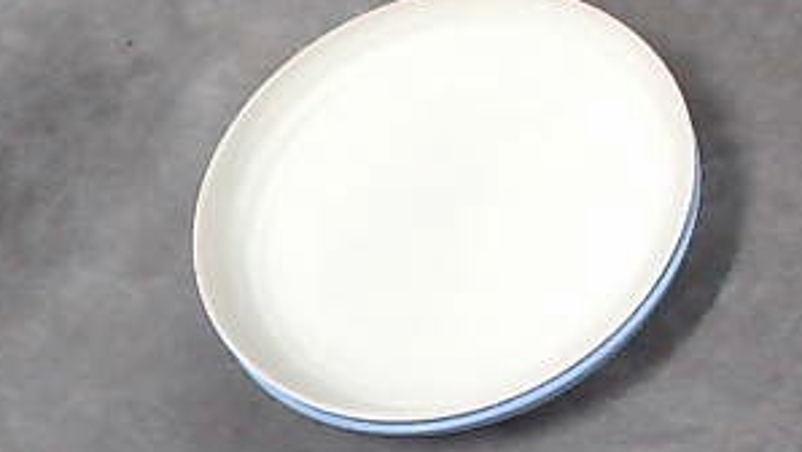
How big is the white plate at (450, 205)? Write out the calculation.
True size ~ 20.1 cm
Edge pixels: (215, 326), (679, 94)
Size in the image = sqrt((679 - 215)**2 + (326 - 94)**2) = 519 px
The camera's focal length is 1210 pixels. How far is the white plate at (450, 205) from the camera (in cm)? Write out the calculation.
Depth = focal length * true size / size in the image = 1210 * 20.1 / 519 = 46.9 cm
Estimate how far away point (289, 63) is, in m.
0.541
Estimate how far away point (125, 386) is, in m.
0.517
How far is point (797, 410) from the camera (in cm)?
41.4
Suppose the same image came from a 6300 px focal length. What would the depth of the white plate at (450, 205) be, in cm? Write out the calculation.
Depth = focal length * true size / size in the image = 6300 * 20.1 / 519 = 244.0 cm
